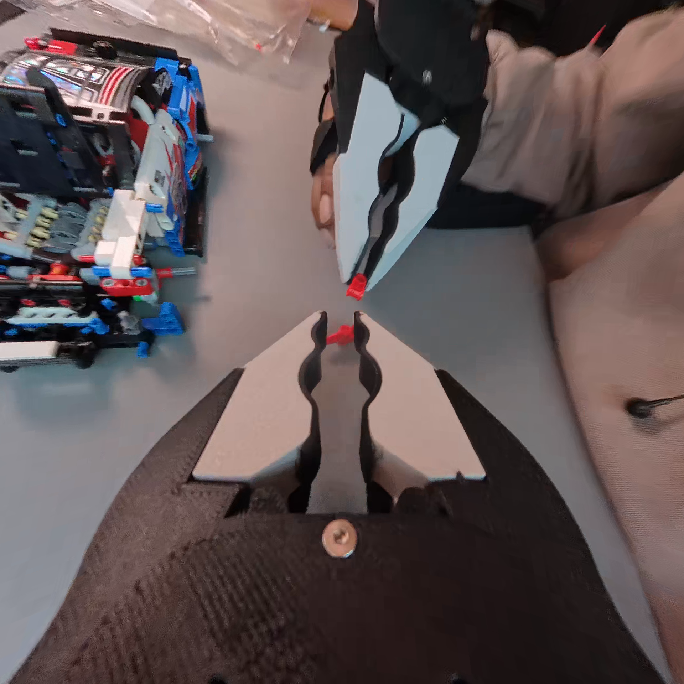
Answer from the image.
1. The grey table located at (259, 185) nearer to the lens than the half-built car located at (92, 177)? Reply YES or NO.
NO
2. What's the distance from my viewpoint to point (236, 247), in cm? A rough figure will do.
Maybe 22 cm.
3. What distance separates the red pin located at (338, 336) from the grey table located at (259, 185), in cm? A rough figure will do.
~17 cm
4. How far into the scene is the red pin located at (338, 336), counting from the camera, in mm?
Its depth is about 193 mm.
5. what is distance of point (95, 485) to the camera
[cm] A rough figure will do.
14 cm or so.
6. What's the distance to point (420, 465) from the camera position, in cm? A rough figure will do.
It's about 7 cm away.
